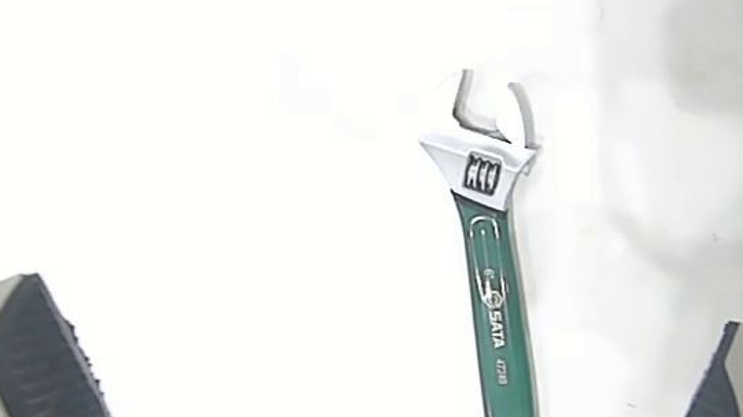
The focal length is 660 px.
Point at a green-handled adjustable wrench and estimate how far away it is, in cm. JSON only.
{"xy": [483, 162], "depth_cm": 23.5}
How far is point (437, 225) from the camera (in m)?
0.257
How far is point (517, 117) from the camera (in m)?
0.231
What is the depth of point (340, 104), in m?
0.251
